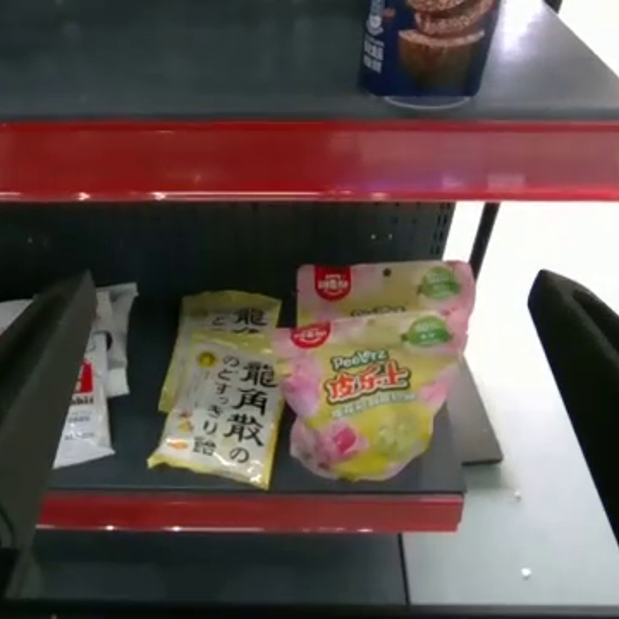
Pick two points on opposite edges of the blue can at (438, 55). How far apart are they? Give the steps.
Physical size: about 6.1 cm
Edges: (361, 55), (487, 55)
Size in the image = 487 - 361 = 126 px
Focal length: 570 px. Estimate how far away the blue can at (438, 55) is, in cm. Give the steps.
Depth = focal length * physical size / size in the image = 570 * 6.1 / 126 = 27.6 cm
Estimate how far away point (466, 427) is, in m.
1.247
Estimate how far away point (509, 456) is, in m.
1.241
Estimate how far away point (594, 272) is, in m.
1.624
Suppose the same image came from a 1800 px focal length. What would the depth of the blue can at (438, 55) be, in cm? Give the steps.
Depth = focal length * physical size / size in the image = 1800 * 6.1 / 126 = 87.1 cm
